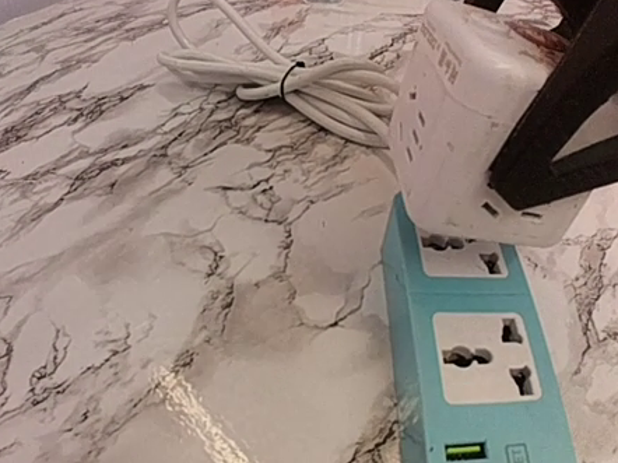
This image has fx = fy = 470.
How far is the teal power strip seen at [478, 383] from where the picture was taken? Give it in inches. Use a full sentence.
In this image, the depth of the teal power strip seen at [478, 383] is roughly 5.3 in.
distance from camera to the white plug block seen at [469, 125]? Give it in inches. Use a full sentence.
In camera coordinates, the white plug block seen at [469, 125] has a depth of 4.4 in.
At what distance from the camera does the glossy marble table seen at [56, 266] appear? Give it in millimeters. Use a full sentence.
From the lens, the glossy marble table seen at [56, 266] is about 201 mm away.
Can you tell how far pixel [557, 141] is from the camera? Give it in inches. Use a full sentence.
Seen from the camera, pixel [557, 141] lies at a depth of 4.0 in.
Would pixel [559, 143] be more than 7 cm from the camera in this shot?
yes
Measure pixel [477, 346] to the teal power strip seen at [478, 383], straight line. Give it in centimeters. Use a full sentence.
The straight-line distance between pixel [477, 346] and the teal power strip seen at [478, 383] is 1.4 cm.
